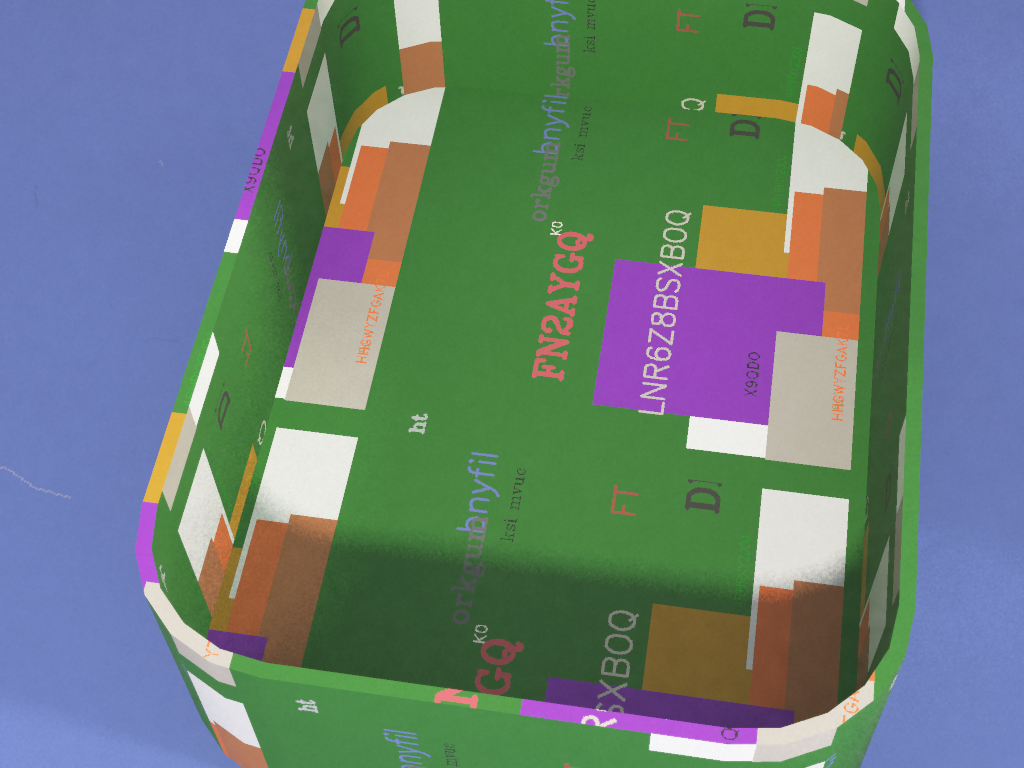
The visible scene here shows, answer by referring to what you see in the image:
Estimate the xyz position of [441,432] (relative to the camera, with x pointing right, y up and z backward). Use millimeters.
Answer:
(-15, -10, -360)

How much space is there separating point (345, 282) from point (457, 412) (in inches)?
1.74

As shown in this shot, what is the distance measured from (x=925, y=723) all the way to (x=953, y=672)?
0.041ft

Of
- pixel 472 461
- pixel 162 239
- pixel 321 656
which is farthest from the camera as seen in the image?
pixel 162 239

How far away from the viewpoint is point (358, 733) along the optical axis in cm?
28.8

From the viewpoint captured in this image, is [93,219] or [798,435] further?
[93,219]

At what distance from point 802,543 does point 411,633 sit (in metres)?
0.082

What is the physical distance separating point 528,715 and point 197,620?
85mm

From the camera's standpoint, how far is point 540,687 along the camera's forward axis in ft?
1.072

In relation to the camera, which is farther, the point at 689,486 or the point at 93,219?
the point at 93,219

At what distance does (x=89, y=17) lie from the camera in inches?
17.21

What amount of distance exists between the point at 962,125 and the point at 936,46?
0.088 ft

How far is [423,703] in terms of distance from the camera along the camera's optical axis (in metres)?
0.272

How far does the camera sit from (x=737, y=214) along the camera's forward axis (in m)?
0.391

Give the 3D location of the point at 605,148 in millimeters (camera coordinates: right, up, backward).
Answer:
(23, 57, -404)

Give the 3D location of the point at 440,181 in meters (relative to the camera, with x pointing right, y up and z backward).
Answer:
(-0.017, 0.048, -0.399)

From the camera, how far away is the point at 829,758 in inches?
11.02

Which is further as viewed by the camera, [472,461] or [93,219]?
[93,219]

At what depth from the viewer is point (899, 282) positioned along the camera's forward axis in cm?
33.5

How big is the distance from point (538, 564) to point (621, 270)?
3.05 inches

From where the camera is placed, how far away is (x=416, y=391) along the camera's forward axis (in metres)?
0.366

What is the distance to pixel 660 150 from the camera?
403mm

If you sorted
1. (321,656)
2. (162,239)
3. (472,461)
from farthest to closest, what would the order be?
(162,239) > (472,461) > (321,656)
